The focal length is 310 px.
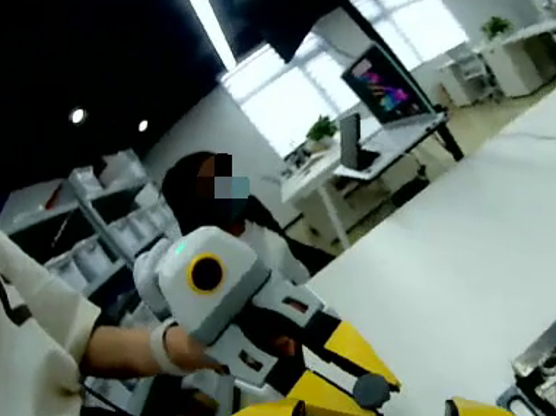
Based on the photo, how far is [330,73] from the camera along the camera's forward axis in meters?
4.008

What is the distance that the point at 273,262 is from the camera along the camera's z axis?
3.255ft

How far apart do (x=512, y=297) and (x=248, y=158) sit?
4.299 metres

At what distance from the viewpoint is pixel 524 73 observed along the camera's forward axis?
239.6 centimetres

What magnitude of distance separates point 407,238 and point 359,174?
271 millimetres

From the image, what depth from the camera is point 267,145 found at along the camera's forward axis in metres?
4.341

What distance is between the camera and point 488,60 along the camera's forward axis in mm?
2716

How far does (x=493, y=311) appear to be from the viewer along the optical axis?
0.258 m

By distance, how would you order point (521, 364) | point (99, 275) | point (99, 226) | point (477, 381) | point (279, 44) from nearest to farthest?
1. point (521, 364)
2. point (477, 381)
3. point (279, 44)
4. point (99, 275)
5. point (99, 226)

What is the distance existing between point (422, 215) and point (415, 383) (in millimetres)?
373

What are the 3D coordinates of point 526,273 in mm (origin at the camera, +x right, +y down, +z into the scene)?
(275, 67, 260)

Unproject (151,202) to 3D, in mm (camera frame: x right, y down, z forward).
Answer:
(-1421, -106, 3245)

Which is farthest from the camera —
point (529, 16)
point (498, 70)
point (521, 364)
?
point (529, 16)

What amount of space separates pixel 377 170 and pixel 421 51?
4.065 metres

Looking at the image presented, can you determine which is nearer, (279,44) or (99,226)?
(279,44)

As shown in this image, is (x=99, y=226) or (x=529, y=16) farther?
(x=529, y=16)

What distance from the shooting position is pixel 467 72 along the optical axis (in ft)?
10.664

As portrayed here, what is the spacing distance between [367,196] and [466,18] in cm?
322.3

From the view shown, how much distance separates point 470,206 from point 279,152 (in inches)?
156.82

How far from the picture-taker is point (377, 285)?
18.55 inches

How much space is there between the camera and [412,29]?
3605 millimetres

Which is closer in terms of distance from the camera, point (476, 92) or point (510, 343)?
point (510, 343)

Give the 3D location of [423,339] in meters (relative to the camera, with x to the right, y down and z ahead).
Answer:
(0.164, 0.151, 0.304)
